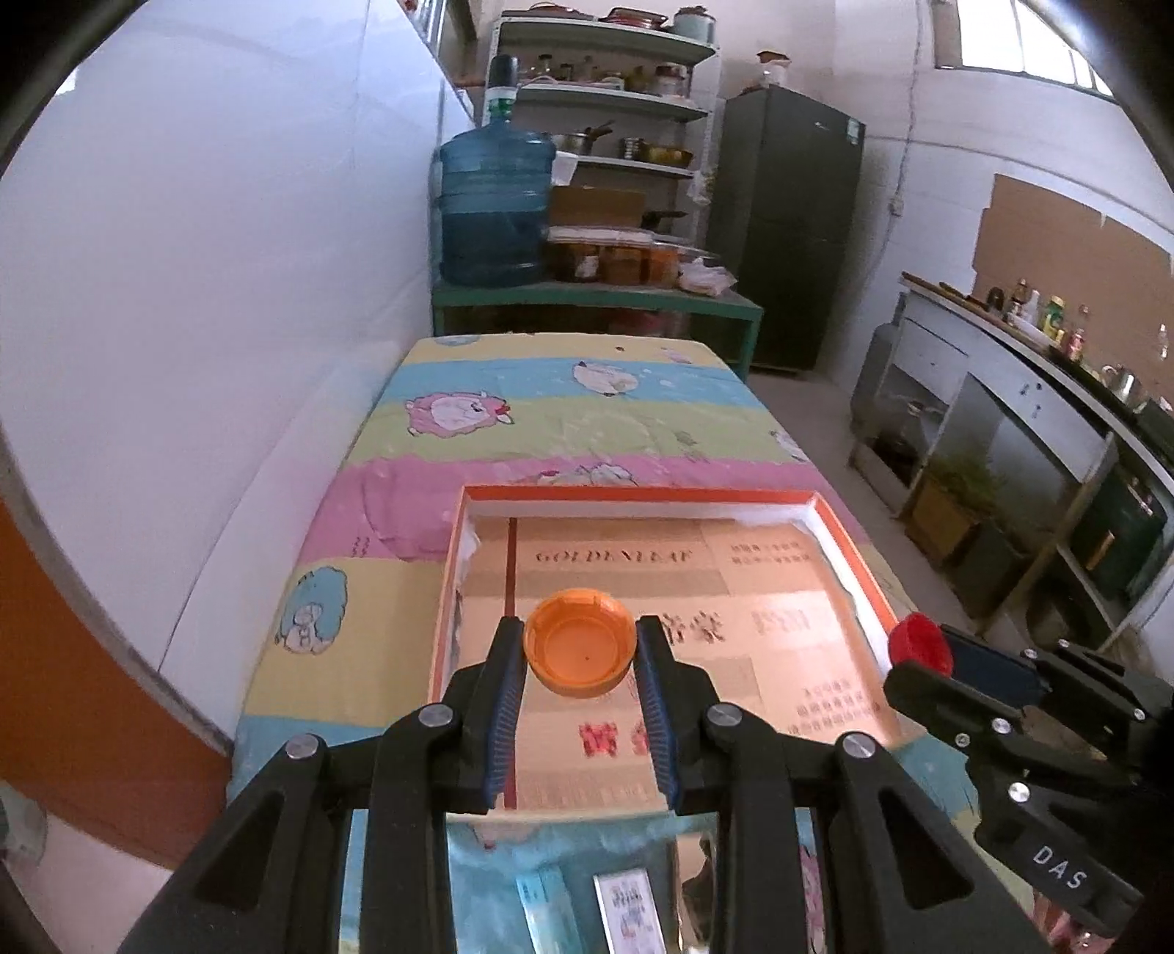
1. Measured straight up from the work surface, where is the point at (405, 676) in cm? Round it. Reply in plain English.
Its height is 0 cm.
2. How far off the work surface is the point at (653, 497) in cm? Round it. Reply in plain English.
Its height is 2 cm.
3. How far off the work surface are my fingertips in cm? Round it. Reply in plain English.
The drop is 12 cm.
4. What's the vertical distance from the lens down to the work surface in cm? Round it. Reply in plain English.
It's 23 cm up.
